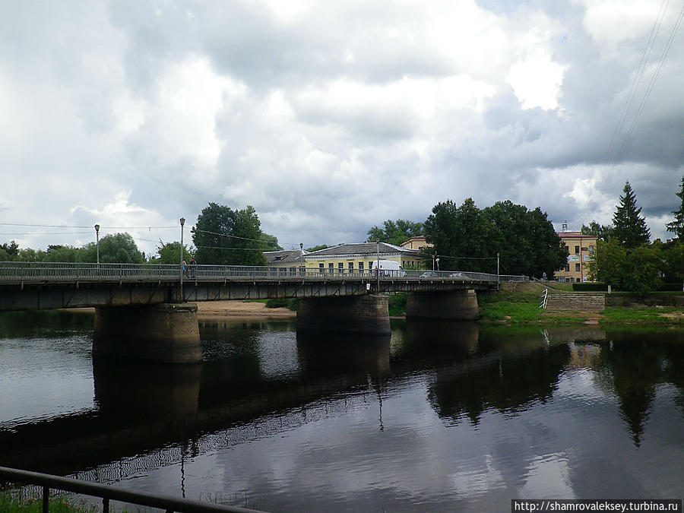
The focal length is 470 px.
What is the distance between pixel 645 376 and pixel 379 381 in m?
18.3

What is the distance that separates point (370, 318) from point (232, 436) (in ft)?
117

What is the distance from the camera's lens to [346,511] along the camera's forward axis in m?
14.7

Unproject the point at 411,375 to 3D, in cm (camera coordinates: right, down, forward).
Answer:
(527, 904, 3575)

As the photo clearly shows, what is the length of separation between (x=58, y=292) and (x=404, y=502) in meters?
26.9

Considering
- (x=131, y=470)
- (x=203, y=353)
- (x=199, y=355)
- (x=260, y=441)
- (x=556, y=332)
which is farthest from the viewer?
(x=556, y=332)

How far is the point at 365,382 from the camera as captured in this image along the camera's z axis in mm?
33625

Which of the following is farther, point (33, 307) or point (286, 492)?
point (33, 307)

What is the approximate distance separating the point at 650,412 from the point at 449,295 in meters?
49.9

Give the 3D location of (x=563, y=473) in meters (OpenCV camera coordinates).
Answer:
(8.11, 7.96, 17.28)

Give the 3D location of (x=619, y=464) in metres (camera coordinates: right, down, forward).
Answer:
(10.54, 7.92, 17.95)

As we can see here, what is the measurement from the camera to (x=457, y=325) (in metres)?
68.7

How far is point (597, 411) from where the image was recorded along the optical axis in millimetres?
24891

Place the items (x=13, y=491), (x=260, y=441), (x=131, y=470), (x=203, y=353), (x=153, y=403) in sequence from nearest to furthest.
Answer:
(x=13, y=491) < (x=131, y=470) < (x=260, y=441) < (x=153, y=403) < (x=203, y=353)

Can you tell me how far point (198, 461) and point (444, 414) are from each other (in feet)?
41.9

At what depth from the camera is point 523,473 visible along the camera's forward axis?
17.2m

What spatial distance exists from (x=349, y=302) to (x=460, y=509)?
4430cm

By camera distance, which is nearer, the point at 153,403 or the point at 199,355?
the point at 153,403

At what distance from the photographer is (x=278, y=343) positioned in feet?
172

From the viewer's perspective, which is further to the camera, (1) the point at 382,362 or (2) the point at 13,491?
(1) the point at 382,362

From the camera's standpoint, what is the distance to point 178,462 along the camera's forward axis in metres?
18.7

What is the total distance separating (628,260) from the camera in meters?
69.6

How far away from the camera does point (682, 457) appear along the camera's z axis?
18.5 meters
